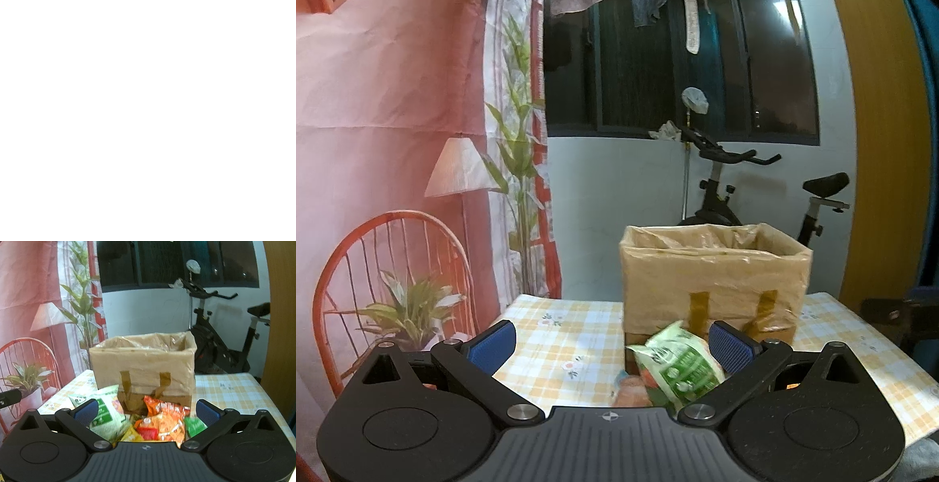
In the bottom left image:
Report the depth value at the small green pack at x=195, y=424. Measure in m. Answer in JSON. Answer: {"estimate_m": 0.32}
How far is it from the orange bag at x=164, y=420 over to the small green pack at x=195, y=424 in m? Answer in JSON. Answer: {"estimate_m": 0.07}
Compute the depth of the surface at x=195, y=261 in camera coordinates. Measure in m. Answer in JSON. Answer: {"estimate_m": 1.59}
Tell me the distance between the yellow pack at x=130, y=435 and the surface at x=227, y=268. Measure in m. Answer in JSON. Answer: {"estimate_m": 1.82}
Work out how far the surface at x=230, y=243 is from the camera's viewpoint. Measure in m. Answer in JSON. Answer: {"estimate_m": 1.11}
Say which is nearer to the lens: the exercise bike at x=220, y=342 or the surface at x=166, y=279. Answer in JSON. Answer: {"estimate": "exercise bike at x=220, y=342"}
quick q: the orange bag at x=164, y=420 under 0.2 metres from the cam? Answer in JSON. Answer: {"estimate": false}
